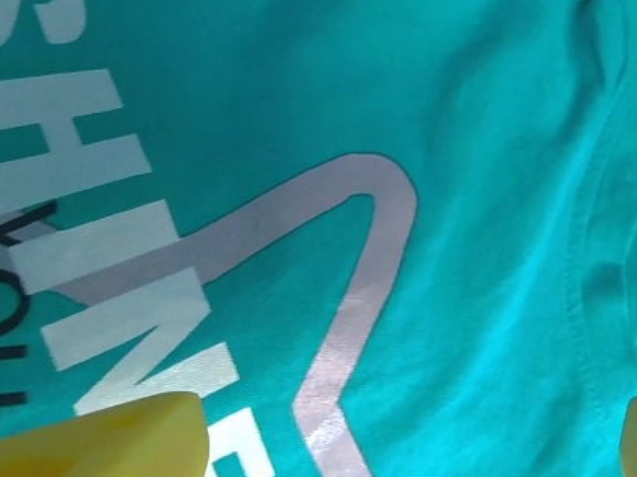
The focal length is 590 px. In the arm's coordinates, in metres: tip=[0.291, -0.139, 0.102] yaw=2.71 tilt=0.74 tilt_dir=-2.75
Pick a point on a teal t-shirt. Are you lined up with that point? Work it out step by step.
Teal t-shirt: pixel (372, 173)
Spot straight below the gripper: (280, 355)
Gap right in the picture: about 0.027 m
Gap up in the picture: about 0.047 m
Picture right, in the arm's axes = (cos(yaw), sin(yaw)) = (cos(2.71), sin(2.71)) = (-0.908, 0.418)
Picture up, in the arm's axes = (-sin(yaw), cos(yaw)) = (-0.418, -0.908)
Move = gap right * picture right + gap up * picture up = 0.027 * (-0.908, 0.418) + 0.047 * (-0.418, -0.908) = (-0.044, -0.031) m
New position = tip + move = (0.291, -0.139) + (-0.044, -0.031) = (0.247, -0.170) m
Distance to move = sqrt((-0.044)^2 + (-0.031)^2) = 0.054 m
Lined up (within 0.02 m)? 0.054 >= 0.02, so no
